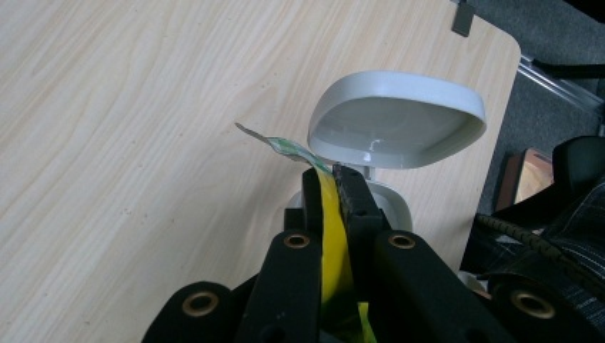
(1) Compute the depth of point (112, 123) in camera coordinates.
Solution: 26.7cm from the camera.
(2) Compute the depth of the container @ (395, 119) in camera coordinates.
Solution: 14.6cm from the camera.
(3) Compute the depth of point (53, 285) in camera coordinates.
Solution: 23.2cm from the camera.
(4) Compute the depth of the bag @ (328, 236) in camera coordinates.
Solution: 8.3cm from the camera.
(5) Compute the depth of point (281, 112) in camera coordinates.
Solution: 29.8cm from the camera.
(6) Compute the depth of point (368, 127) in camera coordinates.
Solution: 15.9cm from the camera.
